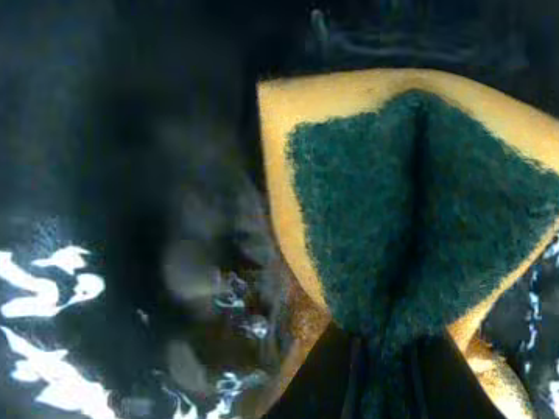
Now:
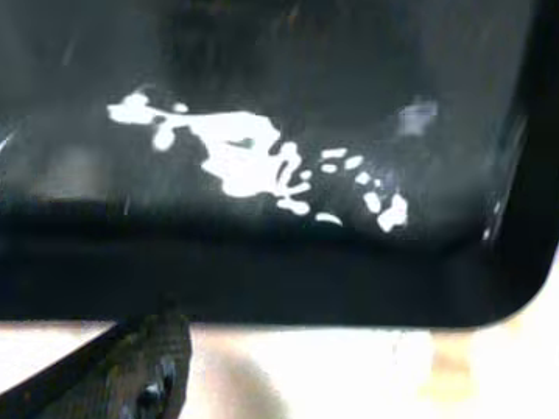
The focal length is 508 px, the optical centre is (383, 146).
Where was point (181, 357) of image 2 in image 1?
on the gripper
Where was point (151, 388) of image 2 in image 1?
on the gripper
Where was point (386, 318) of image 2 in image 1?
out of view
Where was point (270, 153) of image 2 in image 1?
out of view
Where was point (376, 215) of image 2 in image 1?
out of view
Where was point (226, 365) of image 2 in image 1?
out of view
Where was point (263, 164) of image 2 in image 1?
out of view
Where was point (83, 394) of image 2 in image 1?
on the gripper
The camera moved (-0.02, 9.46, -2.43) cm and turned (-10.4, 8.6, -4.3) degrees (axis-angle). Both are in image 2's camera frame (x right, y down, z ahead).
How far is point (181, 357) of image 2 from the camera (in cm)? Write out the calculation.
Same point in image 1: it moves with the camera, so can't triangulate
Depth ≈ 9.2 cm
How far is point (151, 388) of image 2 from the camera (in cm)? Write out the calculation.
Same point in image 1: it moves with the camera, so can't triangulate
Depth ≈ 8.1 cm
